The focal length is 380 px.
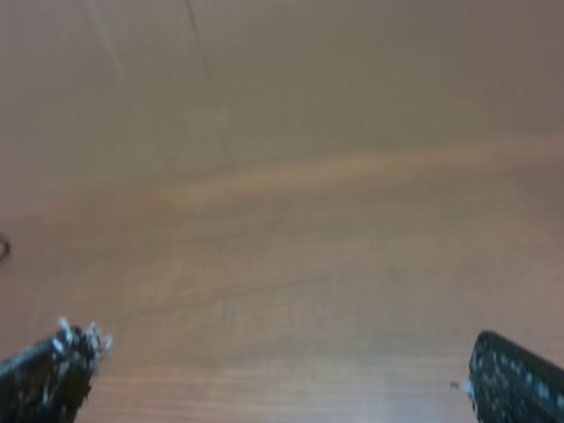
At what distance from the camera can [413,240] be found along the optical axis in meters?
0.478

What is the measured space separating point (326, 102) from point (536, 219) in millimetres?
335

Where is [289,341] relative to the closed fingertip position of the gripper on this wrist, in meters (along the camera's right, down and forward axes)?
(0.007, 0.104, 0.310)

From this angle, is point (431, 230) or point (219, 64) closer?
point (431, 230)

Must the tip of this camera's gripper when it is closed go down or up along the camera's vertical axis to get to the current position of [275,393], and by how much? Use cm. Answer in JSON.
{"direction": "down", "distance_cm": 14.0}

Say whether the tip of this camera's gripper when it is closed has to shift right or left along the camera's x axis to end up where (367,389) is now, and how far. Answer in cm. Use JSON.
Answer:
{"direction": "right", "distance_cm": 7.8}

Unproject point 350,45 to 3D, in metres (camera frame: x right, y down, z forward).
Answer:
(0.100, -0.240, 0.546)

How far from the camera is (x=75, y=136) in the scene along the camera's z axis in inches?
26.28

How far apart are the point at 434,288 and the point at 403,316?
0.165ft

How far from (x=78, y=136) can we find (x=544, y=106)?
77.3cm

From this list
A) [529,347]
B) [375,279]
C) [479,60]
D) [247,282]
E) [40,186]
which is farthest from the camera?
[40,186]

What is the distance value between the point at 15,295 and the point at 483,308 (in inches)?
24.17

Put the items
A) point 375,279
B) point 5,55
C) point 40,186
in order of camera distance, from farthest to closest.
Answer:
point 40,186
point 5,55
point 375,279

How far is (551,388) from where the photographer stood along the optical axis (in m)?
0.067

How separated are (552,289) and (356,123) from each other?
1.188 feet

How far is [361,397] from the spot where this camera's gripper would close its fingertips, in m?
0.294

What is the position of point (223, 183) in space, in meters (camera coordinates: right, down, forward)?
(-0.101, -0.048, 0.666)

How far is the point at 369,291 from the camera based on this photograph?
1.417 feet

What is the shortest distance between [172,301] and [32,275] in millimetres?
260

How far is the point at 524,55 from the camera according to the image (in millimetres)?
541

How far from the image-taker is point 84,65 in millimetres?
587

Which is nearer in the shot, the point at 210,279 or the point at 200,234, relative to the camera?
the point at 210,279

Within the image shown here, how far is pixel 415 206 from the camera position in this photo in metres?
0.525

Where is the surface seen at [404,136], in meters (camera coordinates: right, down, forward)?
(0.205, -0.125, 0.633)

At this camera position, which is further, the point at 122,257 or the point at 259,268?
the point at 122,257

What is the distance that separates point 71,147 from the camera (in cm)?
68.2

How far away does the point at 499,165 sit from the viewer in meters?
0.554
